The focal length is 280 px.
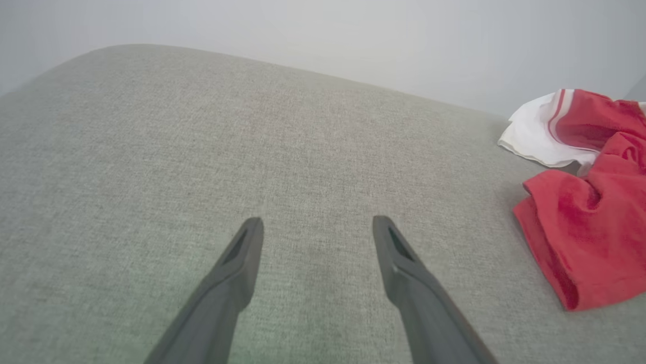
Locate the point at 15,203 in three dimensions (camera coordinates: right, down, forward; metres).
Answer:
(-0.181, 0.013, 0.152)

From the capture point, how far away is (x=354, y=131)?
25.7 centimetres

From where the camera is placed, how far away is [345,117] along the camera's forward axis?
0.275 metres

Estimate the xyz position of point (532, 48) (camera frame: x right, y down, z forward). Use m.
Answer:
(0.413, -0.264, 0.528)

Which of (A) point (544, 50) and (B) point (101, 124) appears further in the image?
(A) point (544, 50)

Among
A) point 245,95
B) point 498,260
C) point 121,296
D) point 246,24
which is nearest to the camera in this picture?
point 121,296

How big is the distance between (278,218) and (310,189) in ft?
0.107

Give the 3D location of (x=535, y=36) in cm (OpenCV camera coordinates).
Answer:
(40.9, -27.9, 51.4)

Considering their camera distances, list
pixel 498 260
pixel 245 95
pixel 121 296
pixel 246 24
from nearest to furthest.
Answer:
pixel 121 296, pixel 498 260, pixel 245 95, pixel 246 24

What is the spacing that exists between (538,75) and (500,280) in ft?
1.941

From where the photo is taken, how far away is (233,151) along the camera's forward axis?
0.208 metres

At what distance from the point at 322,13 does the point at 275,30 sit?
0.091 m

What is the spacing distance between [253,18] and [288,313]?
20.67 inches

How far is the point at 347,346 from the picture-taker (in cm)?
13.4

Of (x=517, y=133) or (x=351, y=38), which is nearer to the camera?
(x=517, y=133)

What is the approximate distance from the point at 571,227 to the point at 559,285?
0.164ft

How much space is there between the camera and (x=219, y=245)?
6.09 inches

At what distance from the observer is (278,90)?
0.297m

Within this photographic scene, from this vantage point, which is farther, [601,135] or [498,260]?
[601,135]

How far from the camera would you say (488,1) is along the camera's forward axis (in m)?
0.478

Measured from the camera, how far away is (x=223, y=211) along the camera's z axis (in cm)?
16.9

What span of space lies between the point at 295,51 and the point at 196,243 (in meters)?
0.481

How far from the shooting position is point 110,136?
0.201m
